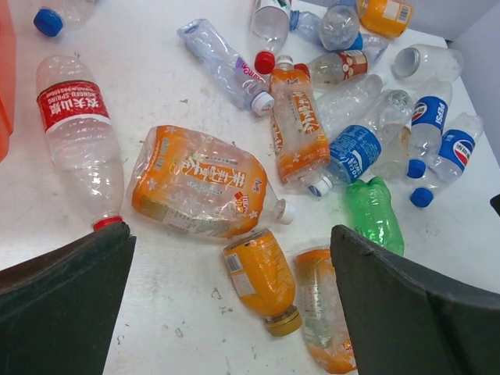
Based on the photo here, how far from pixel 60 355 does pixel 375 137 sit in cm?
48.3

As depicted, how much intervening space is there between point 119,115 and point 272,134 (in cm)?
22.1

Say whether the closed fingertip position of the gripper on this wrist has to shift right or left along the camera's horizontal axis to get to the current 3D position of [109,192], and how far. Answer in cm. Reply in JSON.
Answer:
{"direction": "left", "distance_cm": 14.1}

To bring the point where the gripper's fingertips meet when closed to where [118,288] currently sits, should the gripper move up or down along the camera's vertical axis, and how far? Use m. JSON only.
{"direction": "down", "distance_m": 0.021}

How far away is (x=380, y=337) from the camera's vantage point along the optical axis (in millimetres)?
94

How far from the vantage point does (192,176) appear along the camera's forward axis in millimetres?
374

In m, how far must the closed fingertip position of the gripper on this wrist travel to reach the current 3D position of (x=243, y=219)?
0.23

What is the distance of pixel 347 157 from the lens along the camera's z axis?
0.48 metres

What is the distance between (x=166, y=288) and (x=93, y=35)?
0.37 m

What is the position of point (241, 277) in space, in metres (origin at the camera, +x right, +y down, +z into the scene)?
(-0.009, 0.102, 0.379)

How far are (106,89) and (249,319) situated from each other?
35.1cm

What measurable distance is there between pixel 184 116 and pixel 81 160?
16.6 centimetres

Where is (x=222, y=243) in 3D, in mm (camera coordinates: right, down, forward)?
(-35, 70, 424)

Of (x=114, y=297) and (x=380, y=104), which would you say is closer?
(x=114, y=297)

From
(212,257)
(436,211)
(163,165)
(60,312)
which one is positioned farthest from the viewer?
(436,211)

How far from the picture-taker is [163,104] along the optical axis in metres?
0.47

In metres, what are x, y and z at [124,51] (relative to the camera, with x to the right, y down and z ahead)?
(-0.181, -0.197, 0.484)

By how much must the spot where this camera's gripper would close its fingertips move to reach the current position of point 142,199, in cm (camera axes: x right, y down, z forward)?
(-10.3, -0.6, 20.1)

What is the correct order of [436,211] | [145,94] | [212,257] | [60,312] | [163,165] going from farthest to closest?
[436,211]
[145,94]
[212,257]
[163,165]
[60,312]

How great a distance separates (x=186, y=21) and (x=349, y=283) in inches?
21.35

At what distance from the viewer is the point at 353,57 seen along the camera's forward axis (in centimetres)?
58.1

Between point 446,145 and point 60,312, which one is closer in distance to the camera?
point 60,312

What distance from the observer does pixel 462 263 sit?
56.0cm

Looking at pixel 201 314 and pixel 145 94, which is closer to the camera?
pixel 201 314

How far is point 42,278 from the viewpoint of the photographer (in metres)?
0.08

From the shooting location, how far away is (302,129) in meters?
0.46

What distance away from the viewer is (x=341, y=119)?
0.53 m
